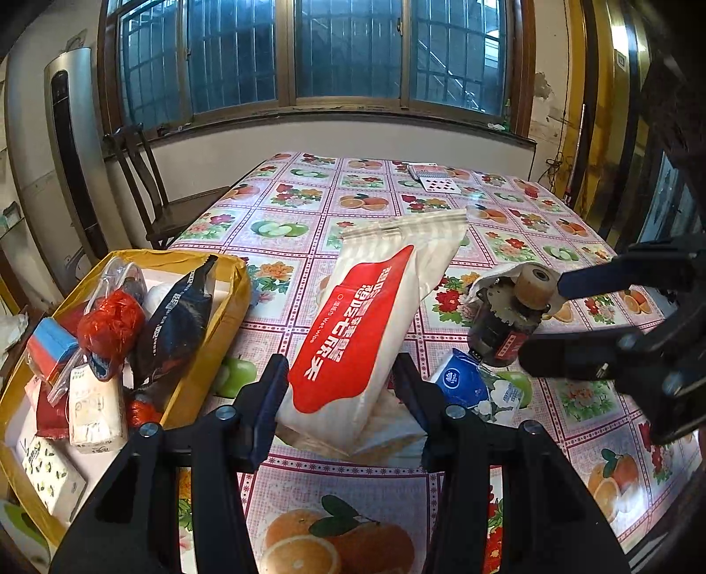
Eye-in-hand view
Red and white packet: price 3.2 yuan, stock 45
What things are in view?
Table, tablecloth, chair, windows, yellow box, packets, gripper

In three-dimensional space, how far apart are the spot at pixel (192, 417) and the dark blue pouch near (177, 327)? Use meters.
around 0.068 metres

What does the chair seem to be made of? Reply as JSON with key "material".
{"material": "wood"}

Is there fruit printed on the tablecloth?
Yes, the tablecloth has fruit printed on it.

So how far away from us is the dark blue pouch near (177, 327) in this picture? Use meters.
around 0.162 metres

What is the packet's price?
The packet's price is 3.2 yuan.

